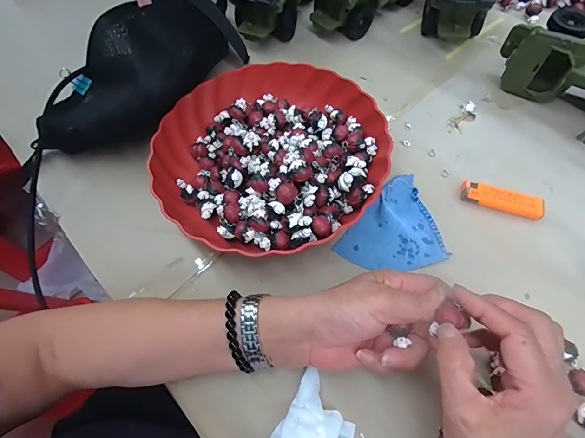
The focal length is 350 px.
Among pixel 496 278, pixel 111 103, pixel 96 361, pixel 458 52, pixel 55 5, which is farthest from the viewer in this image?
pixel 55 5

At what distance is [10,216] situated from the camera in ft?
4.044

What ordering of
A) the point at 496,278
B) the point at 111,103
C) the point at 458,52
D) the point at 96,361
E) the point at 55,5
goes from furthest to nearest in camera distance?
the point at 55,5 > the point at 458,52 > the point at 111,103 > the point at 496,278 > the point at 96,361

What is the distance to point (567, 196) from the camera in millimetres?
375

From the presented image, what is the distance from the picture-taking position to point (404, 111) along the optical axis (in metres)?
0.436

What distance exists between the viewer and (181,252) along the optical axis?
1.174ft

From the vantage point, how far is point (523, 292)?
1.091 ft

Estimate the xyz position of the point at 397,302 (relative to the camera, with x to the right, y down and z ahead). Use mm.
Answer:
(79, 63, 261)

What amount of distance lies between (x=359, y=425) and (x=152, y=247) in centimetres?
25.8

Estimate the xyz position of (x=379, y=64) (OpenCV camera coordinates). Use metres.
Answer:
(0.123, -0.217, 0.490)

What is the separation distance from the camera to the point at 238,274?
35.7cm

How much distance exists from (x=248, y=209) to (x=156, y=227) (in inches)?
4.35

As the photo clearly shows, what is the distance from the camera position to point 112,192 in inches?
15.82

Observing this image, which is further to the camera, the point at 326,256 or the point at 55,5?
the point at 55,5

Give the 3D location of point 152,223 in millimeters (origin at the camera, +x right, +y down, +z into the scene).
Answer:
(-150, 5, 380)

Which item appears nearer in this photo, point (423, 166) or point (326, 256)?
point (326, 256)

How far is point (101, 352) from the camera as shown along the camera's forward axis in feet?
0.923

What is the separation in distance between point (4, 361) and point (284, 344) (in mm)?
210

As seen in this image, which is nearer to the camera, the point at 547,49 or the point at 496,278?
the point at 496,278

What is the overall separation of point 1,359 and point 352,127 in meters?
0.375

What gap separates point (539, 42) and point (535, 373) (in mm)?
360

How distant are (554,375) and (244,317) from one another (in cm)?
20.7

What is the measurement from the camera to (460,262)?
13.52 inches
